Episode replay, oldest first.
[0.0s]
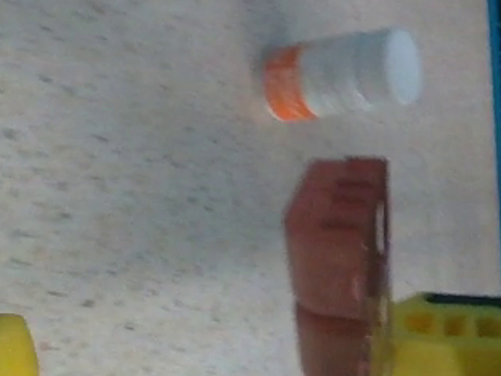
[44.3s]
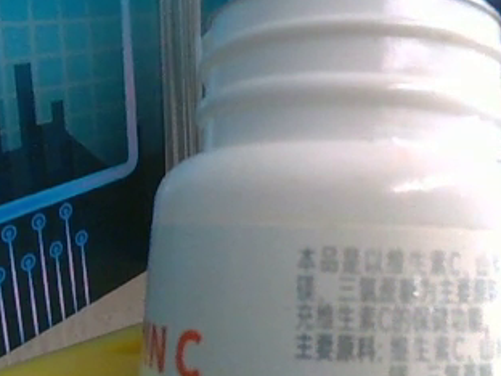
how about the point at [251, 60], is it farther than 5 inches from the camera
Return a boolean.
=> False
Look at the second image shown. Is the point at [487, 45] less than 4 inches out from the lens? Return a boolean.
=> True
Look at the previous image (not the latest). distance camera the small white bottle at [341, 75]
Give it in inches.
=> Close to 12 inches.
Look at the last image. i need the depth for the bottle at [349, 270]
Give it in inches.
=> Its depth is about 2 inches.
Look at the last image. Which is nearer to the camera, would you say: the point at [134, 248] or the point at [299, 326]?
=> The point at [299, 326] is closest.
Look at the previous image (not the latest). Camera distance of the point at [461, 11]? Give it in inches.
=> Around 24 inches.
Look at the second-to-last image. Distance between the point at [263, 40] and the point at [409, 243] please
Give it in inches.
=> The distance is about 9 inches.
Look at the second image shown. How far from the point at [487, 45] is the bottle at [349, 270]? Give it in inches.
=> approx 1 inch
